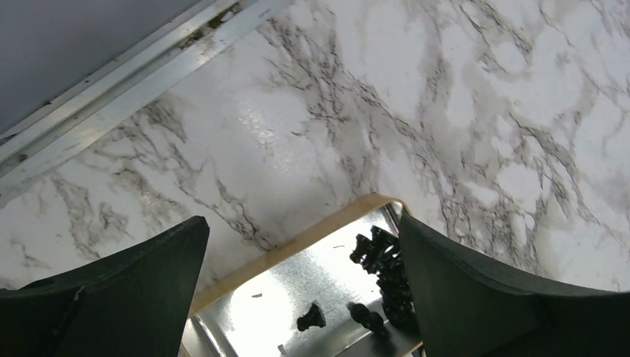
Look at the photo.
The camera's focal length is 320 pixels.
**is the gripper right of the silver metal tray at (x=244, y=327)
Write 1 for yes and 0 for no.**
1

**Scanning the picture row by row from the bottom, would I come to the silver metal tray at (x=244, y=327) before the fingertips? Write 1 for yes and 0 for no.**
1

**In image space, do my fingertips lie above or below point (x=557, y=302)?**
above

